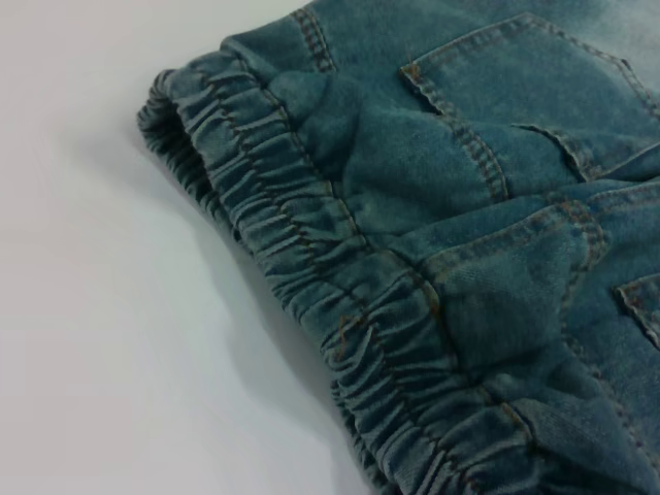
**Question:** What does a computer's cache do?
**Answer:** A cache keeps frequently used data close at hand so the computer can get to it faster.

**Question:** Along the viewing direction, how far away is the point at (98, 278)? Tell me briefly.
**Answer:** Around 0.221 meters.

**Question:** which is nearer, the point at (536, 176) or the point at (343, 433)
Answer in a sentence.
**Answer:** The nearer one is the point at (343, 433).

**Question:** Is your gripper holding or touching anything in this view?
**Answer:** No gripper is visible in this view, so I can't see it holding or touching anything.

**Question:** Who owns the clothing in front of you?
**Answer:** I can't tell from the photo.

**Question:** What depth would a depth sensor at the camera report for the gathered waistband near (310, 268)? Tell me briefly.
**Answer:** 0.219 meters, roughly.

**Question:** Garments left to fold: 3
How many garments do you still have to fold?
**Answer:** 3 garments

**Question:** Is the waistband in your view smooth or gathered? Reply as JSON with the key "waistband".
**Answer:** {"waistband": "gathered"}

